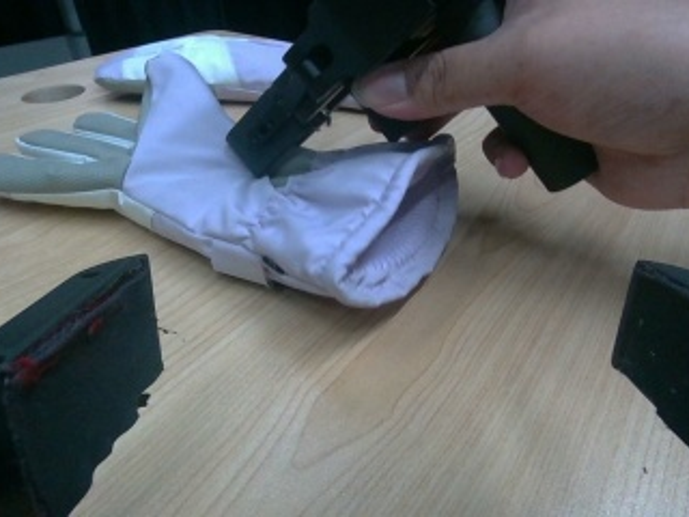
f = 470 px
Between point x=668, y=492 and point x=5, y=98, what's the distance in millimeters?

501 mm.

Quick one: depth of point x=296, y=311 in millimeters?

186 mm.

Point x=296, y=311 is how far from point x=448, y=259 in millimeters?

75 mm.

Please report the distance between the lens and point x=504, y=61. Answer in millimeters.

150 mm.

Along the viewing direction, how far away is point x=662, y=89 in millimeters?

134 mm.

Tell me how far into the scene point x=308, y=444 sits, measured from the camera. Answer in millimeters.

139 mm.

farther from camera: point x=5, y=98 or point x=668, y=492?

Point x=5, y=98.

